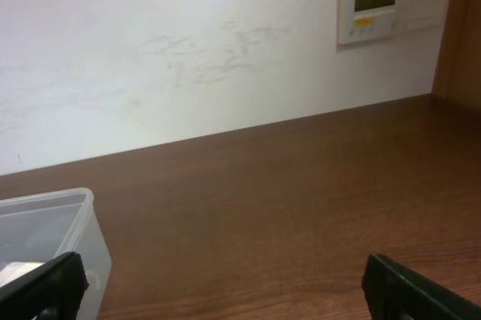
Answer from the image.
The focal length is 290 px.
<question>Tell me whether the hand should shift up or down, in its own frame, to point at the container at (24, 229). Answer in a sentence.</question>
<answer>In the gripper's frame, pointing straight at the container at (24, 229) requires the gripper to move down.</answer>
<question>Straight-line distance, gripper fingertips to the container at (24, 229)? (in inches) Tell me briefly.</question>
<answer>Straight-line range from the fingertips to the container: 12.0 inches.</answer>
